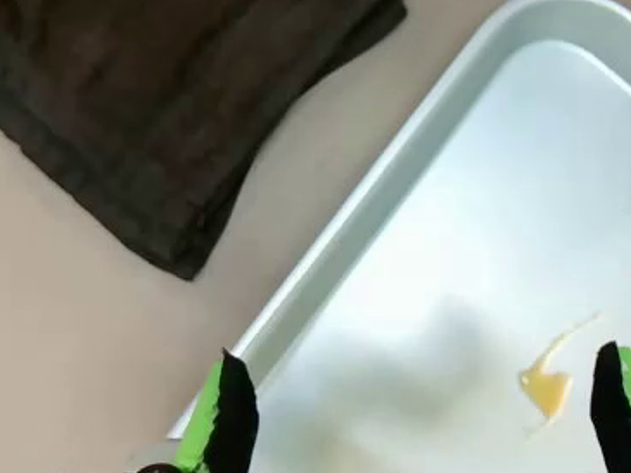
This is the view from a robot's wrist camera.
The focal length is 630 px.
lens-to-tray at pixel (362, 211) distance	22.9 cm
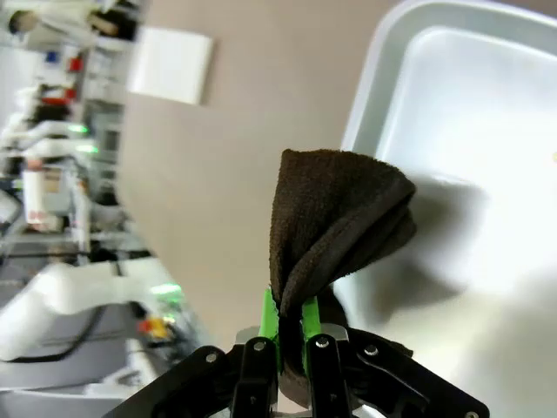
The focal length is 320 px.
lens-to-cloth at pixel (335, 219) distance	12.7 cm
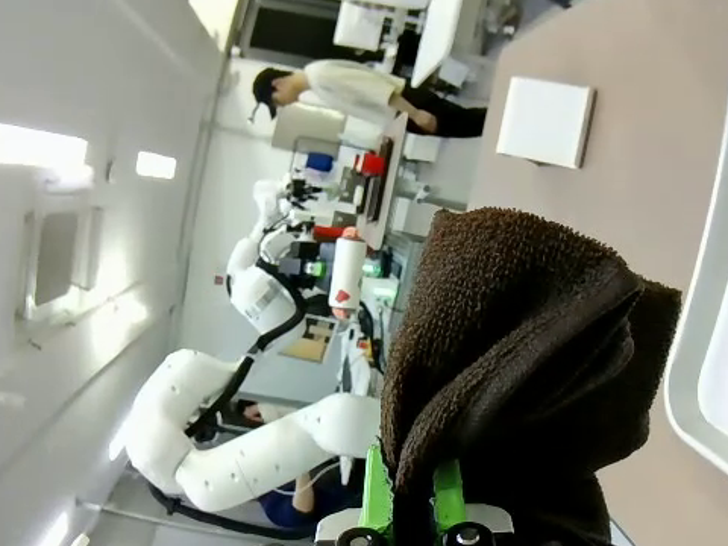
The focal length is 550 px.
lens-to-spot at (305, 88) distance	262.9 cm
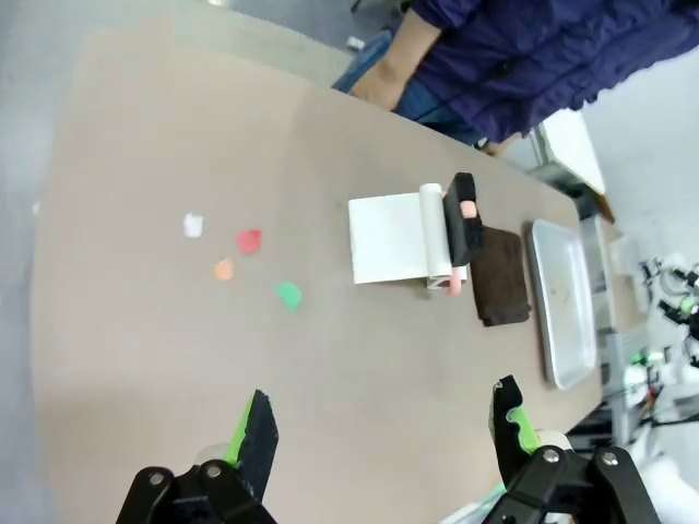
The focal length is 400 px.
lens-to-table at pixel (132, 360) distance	29.3 cm
